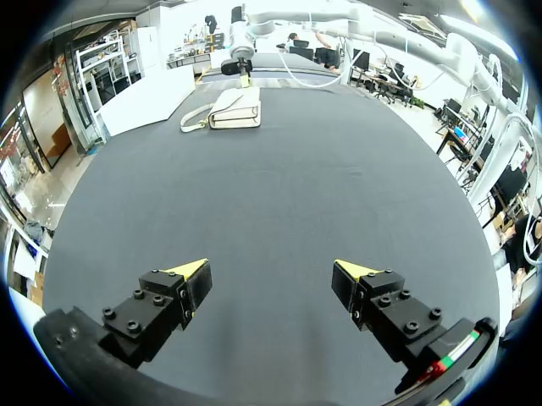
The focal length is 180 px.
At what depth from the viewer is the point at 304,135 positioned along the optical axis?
439 millimetres

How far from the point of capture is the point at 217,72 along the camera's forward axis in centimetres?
102.6

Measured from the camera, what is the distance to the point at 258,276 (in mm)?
227

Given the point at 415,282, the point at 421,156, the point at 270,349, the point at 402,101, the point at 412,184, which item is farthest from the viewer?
the point at 402,101

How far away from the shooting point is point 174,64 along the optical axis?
3.434m

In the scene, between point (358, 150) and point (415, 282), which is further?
point (358, 150)

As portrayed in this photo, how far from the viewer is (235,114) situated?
43.4cm

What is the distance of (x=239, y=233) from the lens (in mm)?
267

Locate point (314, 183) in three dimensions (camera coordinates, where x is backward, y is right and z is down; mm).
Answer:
(-333, 83, -34)

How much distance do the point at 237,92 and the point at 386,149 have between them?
1.607 ft

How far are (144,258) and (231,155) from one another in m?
0.276

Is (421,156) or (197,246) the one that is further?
(421,156)

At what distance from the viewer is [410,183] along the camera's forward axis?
34.8 centimetres

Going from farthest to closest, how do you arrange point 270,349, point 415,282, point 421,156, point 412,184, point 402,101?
1. point 402,101
2. point 421,156
3. point 412,184
4. point 415,282
5. point 270,349

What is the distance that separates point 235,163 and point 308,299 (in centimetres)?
29.0

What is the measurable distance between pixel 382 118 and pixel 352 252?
2.073ft

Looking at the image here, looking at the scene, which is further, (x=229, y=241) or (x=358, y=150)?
(x=358, y=150)

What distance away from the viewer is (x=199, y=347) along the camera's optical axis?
0.159 metres

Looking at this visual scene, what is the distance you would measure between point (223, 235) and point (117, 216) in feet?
0.818

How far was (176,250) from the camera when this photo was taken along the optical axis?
0.796 ft

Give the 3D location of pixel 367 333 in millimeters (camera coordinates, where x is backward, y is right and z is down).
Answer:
(-168, 133, 181)

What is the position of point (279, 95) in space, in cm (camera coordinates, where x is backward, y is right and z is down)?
(-64.2, 3.4, -43.7)

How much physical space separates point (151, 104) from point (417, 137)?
103.7cm
